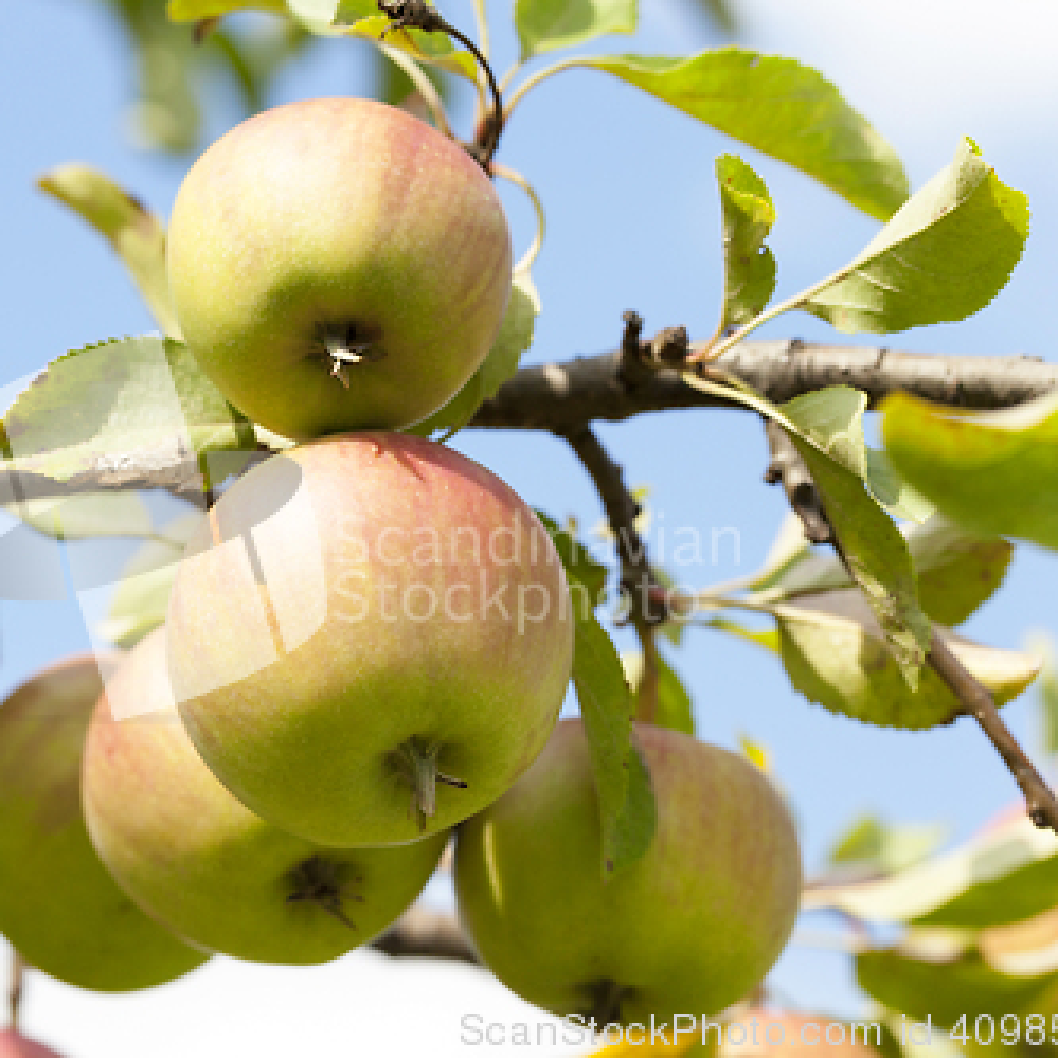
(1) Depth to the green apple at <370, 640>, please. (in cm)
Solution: The depth is 30.8 centimetres.
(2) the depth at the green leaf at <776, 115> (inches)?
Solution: 15.5 inches, roughly.
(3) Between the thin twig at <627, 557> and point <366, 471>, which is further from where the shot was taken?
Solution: Looks like the thin twig at <627, 557>.
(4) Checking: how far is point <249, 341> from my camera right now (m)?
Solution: Roughly 0.326 metres.
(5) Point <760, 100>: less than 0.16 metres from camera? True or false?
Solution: False.
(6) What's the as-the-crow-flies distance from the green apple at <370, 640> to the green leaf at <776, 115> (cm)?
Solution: Around 15.2 centimetres, point to point.
